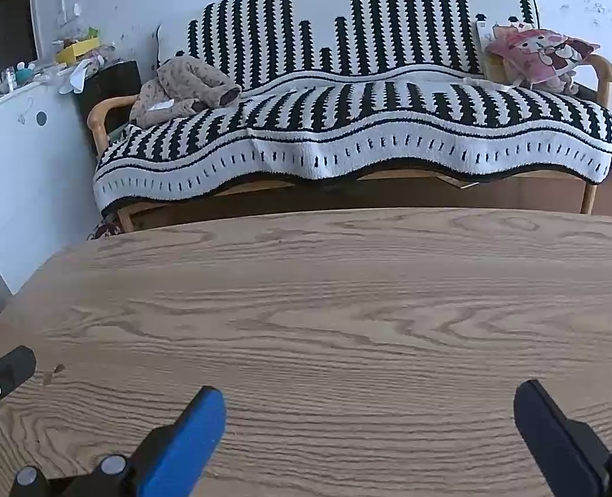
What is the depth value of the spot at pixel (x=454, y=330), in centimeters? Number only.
27.9
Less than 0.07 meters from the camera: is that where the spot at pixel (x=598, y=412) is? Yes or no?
No
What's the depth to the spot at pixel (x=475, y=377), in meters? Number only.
0.237
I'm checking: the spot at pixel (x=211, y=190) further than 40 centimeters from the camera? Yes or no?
Yes
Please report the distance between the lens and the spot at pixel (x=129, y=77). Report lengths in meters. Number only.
1.446
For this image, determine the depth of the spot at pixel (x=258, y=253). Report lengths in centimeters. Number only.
42.9
